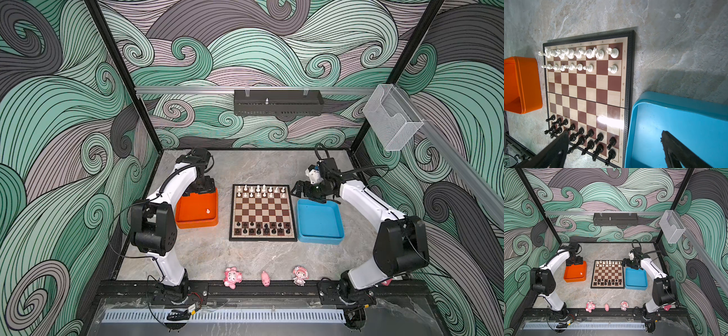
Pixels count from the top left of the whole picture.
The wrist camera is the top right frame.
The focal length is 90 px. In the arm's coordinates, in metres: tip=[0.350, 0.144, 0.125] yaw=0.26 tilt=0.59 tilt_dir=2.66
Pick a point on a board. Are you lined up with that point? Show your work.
Board: pixel (586, 90)
Where the gripper would land: (630, 114)
Error right in the picture: about -0.125 m
Error up in the picture: about 0.020 m
Picture right, in the arm's axes = (cos(yaw), sin(yaw)) = (cos(0.26), sin(0.26)) = (0.966, 0.257)
Picture up, in the arm's axes = (-sin(yaw), cos(yaw)) = (-0.257, 0.966)
Move = error right * picture right + error up * picture up = -0.125 * (0.966, 0.257) + 0.020 * (-0.257, 0.966) = (-0.126, -0.013) m
New position = tip + move = (0.350, 0.144) + (-0.126, -0.013) = (0.224, 0.131) m
Length of the move = sqrt((-0.126)^2 + (-0.013)^2) = 0.127 m
Lined up (within 0.02 m)? 0.127 >= 0.02, so no
